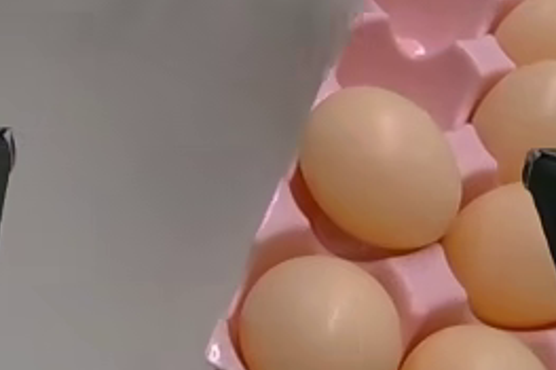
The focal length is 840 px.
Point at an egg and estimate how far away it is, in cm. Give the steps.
Location: (320, 330)
Opposite edges: (237, 336), (400, 336)
Apparent size = 400 - 237 = 163 px
True size ≈ 4.0 cm
Depth = focal length · true size / apparent size = 840 · 4.0 / 163 = 20.6 cm
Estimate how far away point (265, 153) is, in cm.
27.9
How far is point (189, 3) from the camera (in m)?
0.315
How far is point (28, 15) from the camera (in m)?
0.293
